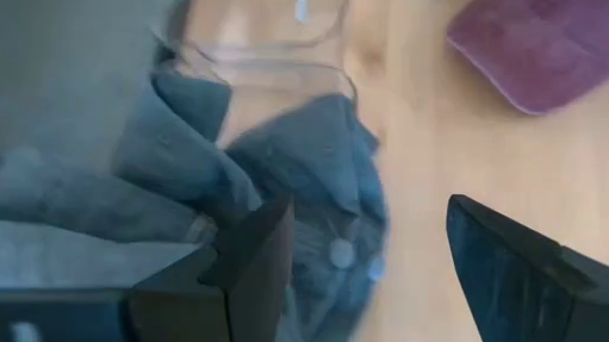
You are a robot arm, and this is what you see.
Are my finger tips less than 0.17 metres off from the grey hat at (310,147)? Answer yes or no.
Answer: Yes
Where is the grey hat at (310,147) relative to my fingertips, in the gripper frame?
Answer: 0.025 metres to the left, 0.021 metres down, 0.130 metres forward
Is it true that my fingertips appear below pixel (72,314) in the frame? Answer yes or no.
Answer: No
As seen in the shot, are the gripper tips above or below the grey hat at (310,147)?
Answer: Below
